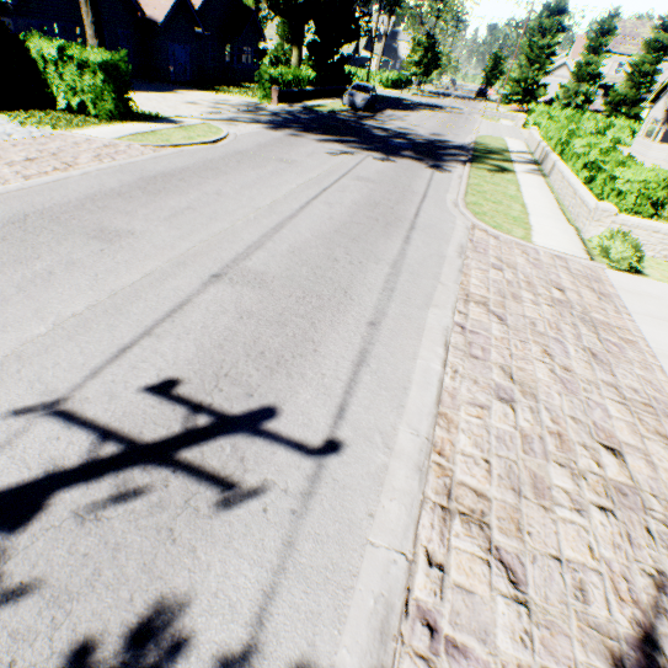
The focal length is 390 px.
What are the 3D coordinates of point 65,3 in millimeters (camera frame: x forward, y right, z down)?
(19086, -13518, -16662)

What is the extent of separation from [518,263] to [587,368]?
11.7 feet

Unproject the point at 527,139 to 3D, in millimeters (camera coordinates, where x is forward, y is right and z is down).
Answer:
(26823, 12908, -13063)

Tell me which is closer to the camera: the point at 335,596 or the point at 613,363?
the point at 335,596

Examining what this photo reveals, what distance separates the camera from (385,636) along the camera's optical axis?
2.77 m

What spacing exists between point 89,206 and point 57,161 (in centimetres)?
325

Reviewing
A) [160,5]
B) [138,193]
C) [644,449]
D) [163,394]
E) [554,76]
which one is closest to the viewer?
[163,394]

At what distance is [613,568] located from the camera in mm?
3428

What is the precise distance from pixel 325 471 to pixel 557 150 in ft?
75.3

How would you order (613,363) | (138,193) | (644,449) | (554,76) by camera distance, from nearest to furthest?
(644,449), (613,363), (138,193), (554,76)

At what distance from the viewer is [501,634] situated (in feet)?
9.52

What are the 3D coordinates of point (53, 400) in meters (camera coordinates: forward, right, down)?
(3.90, -2.86, 0.67)

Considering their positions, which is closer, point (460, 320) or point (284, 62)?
point (460, 320)

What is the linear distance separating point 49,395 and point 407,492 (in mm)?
3711

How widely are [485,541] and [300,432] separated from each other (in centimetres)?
192

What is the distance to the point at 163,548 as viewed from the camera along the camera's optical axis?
298cm

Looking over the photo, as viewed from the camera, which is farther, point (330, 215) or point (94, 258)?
point (330, 215)

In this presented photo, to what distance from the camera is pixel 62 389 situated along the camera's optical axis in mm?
4026

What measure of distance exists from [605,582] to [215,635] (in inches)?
121

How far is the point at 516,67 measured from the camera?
244ft

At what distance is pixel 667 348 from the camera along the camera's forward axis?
6.79 metres

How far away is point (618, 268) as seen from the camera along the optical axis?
9489 mm

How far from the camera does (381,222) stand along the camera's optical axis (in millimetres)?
9759
